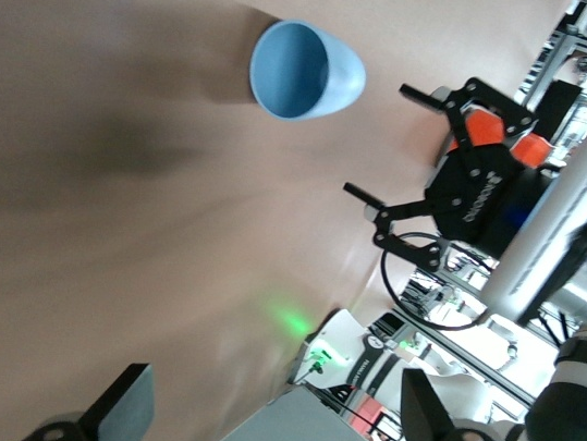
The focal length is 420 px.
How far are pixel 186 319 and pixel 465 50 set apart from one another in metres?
0.67

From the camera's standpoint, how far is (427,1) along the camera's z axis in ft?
1.82

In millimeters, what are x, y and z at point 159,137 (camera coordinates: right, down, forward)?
(-102, -63, 325)

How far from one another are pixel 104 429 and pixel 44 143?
0.665 feet

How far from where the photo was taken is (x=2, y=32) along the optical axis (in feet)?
0.71

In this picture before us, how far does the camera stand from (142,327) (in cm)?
42.9

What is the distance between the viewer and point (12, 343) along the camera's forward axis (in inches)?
12.39

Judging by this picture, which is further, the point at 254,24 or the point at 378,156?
the point at 378,156

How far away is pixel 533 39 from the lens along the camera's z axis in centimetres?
112.0

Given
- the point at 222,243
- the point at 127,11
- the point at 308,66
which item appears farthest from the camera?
the point at 222,243

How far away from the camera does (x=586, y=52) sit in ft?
5.82

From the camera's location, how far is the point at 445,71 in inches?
29.06

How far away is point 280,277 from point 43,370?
0.34m

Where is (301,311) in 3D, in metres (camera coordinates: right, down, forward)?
(0.014, 0.172, 0.788)

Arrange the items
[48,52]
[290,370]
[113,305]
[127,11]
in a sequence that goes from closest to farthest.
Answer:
[48,52]
[127,11]
[113,305]
[290,370]

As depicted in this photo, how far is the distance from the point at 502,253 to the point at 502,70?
2.948ft

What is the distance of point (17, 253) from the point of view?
28.2 cm

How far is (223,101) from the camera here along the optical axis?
35.9cm

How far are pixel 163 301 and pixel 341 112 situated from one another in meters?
0.30

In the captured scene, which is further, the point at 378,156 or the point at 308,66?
the point at 378,156

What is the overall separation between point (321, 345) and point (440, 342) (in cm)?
79.8

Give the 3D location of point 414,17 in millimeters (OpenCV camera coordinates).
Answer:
(157, -262, 547)

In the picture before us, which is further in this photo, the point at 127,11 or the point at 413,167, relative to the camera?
the point at 413,167
